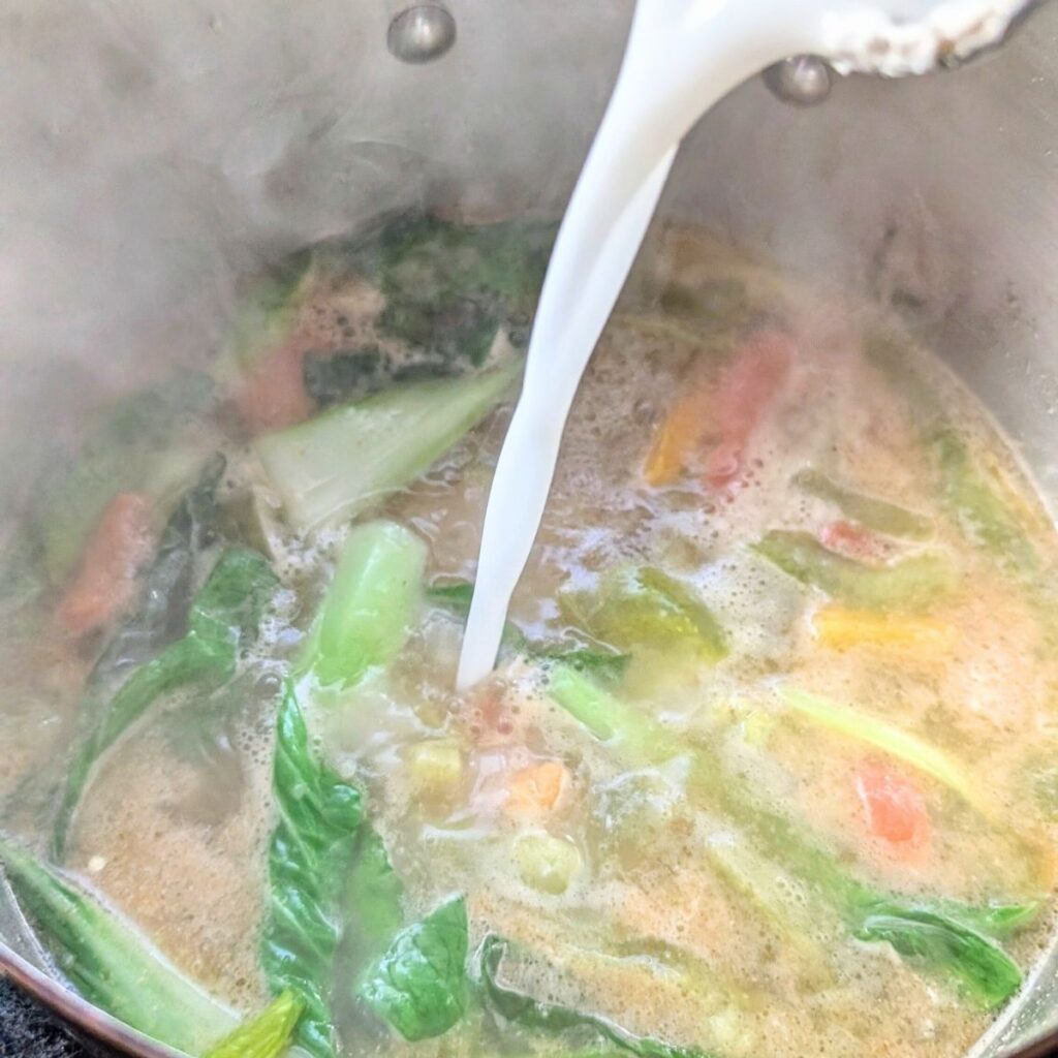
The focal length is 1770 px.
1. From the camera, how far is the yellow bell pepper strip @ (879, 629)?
41.7 centimeters.
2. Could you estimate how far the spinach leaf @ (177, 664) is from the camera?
39.7 centimeters.
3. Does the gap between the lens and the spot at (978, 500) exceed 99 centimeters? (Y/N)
N.
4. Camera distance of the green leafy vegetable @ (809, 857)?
38.3 centimeters.
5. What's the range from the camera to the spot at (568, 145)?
44.6 centimeters.
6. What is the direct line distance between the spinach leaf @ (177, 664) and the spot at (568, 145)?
16.2 centimeters.
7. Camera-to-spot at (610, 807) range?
38.9 centimeters.
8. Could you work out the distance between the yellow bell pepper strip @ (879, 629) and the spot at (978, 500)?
4.7 centimeters.
